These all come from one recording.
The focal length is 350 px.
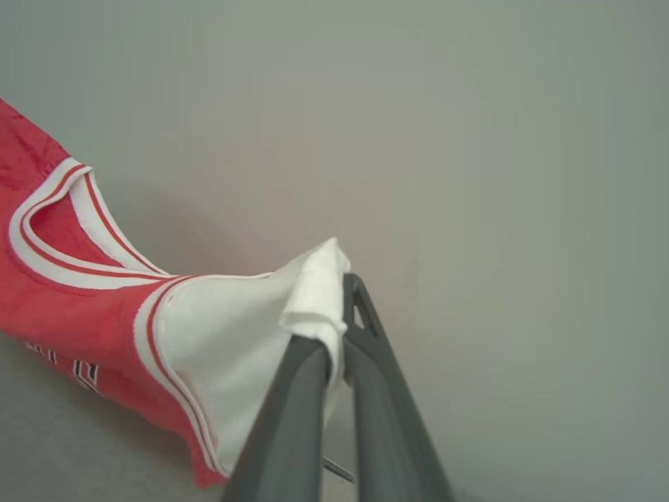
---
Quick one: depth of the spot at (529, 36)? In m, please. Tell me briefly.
Looks like 0.239 m.
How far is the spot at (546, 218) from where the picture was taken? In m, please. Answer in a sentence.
The spot at (546, 218) sits about 0.283 m away.
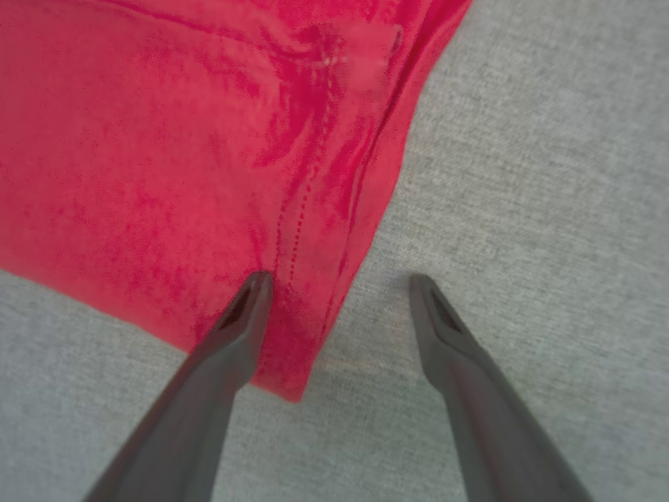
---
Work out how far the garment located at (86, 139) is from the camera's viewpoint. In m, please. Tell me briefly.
0.100 m or so.
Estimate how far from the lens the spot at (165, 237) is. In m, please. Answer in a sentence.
It's 0.103 m away.
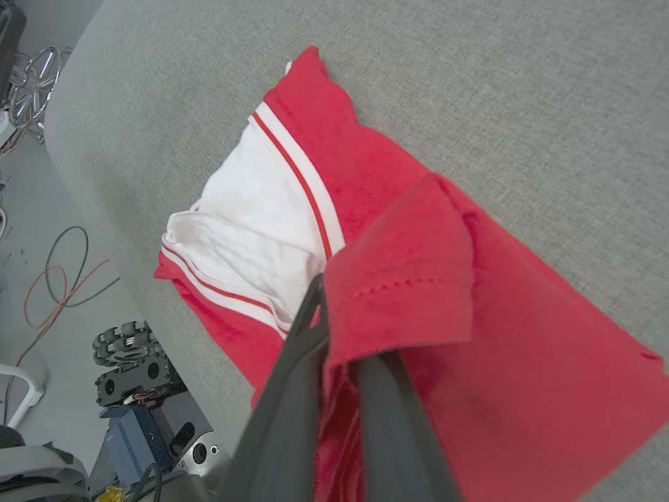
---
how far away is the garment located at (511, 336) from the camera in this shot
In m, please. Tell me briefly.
Depth: 0.144 m.
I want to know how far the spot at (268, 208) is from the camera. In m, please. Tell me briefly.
Estimated at 0.209 m.
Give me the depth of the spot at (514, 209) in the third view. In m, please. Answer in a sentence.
It's 0.166 m away.
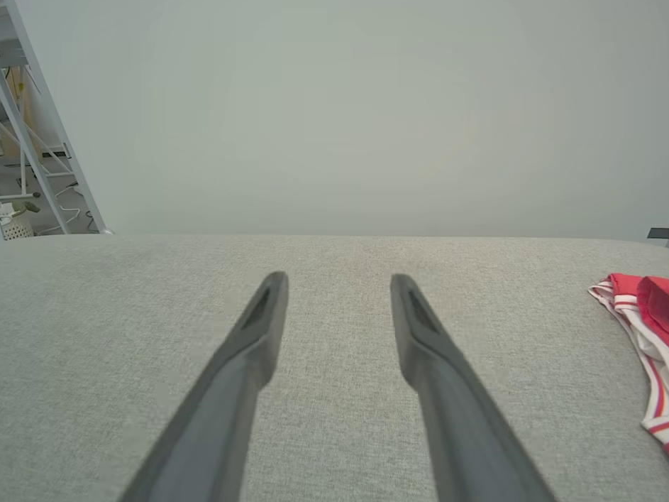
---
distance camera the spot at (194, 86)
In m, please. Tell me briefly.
0.621 m.
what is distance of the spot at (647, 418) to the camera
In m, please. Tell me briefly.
0.213 m from the camera.
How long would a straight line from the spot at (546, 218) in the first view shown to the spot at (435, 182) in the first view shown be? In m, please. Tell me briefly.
Best guess: 0.092 m.
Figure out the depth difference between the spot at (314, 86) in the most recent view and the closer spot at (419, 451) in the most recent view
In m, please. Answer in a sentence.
The spot at (314, 86) in the most recent view is 0.374 m farther back.
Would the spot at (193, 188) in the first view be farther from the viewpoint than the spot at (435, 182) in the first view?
Yes
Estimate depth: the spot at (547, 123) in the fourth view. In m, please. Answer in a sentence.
Its depth is about 0.544 m.
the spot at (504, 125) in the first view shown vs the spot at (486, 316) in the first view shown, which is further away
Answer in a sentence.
I'd go with the spot at (486, 316) in the first view shown.
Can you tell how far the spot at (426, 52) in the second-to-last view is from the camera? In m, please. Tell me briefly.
Around 0.199 m.
